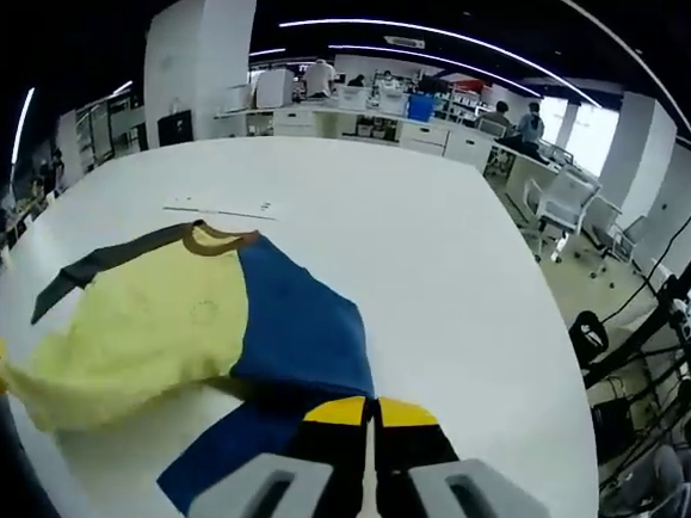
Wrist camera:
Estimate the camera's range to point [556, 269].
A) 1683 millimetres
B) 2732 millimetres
A)
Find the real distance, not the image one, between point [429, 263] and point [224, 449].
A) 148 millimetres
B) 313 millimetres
B)
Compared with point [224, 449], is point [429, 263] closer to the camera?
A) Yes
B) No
B)
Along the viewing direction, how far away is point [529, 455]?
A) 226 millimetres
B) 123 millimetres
B)
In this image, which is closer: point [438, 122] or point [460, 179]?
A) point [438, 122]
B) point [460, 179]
B)
